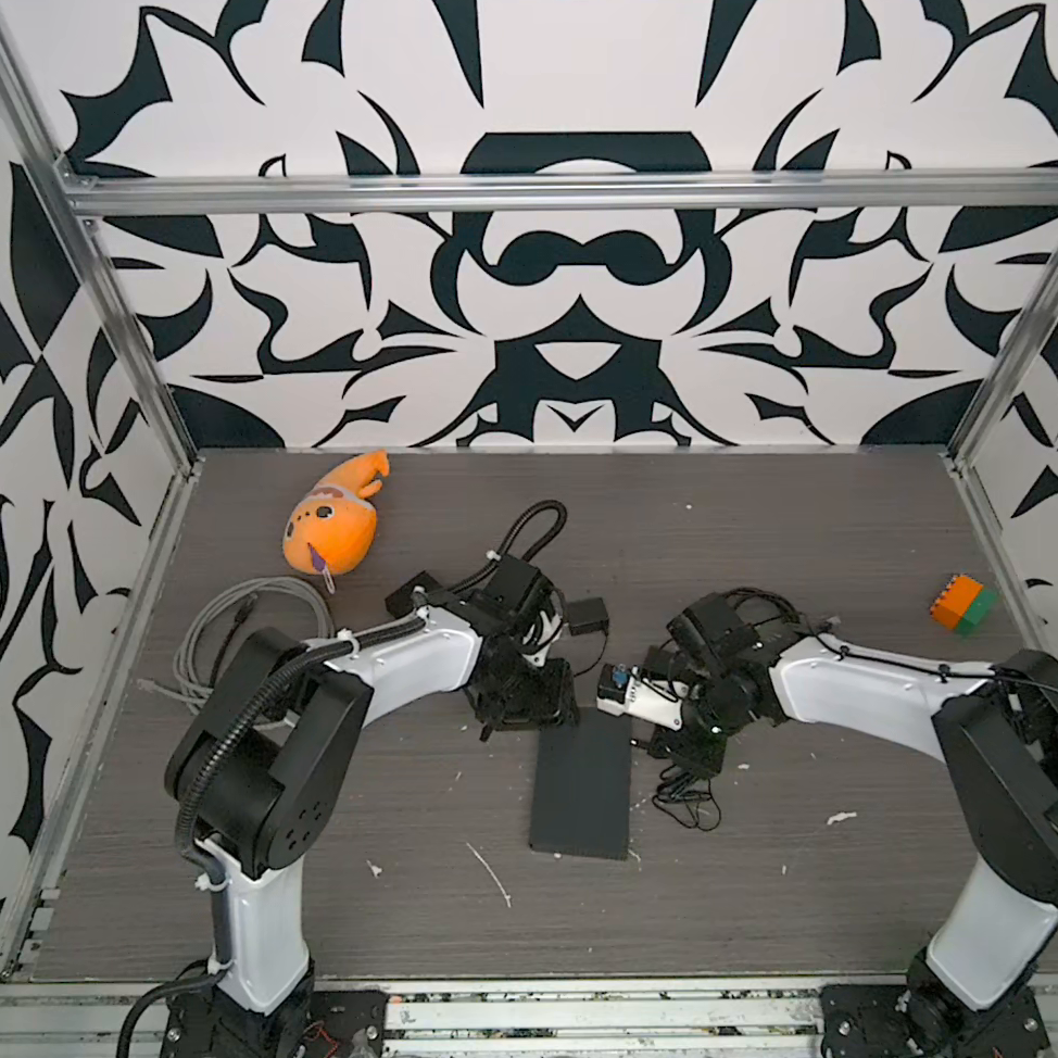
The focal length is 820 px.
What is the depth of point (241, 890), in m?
0.545
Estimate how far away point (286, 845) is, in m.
0.515
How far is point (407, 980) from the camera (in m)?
0.788
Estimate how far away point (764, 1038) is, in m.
0.758
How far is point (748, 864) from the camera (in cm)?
85.9
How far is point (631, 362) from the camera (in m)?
1.175
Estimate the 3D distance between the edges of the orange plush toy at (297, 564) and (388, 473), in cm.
19.9
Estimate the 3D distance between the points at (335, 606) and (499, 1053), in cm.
53.3
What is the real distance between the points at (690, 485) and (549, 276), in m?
0.391
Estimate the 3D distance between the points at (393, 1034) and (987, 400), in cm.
111.0
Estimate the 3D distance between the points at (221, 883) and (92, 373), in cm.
76.4
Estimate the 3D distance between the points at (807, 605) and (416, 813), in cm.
54.5
